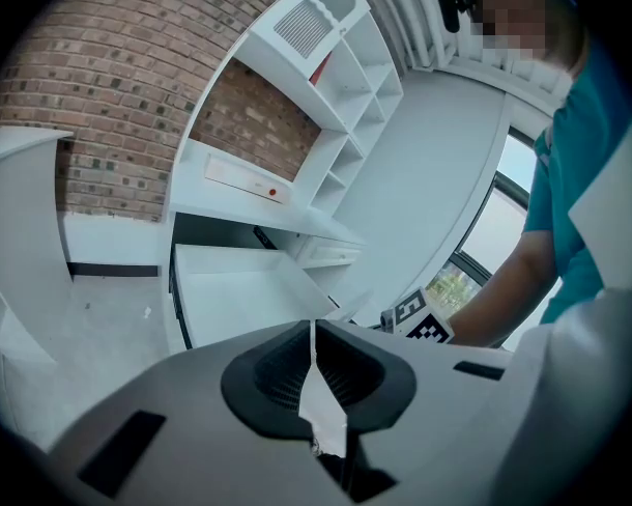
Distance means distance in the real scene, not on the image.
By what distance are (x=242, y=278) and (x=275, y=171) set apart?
31.42 inches

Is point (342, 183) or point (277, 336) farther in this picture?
point (342, 183)

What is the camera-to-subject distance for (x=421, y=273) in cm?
105.5

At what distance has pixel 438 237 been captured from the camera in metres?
0.988

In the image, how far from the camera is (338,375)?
0.255ft

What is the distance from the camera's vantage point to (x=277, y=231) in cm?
59.4

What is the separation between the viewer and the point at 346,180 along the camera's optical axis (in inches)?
41.86

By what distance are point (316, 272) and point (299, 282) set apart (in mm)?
685

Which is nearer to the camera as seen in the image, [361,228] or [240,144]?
[240,144]

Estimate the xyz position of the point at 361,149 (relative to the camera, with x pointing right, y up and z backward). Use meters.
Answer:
(0.306, 0.688, -0.908)

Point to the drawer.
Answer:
(240, 294)

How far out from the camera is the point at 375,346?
64 millimetres

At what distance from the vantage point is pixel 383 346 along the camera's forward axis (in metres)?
0.063

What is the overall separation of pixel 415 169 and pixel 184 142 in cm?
144.8

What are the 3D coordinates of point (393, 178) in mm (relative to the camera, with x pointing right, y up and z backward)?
(640, 607, -1141)

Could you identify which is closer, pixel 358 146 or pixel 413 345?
pixel 413 345

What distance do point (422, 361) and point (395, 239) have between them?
49.14 inches

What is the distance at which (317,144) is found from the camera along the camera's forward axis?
0.887 m
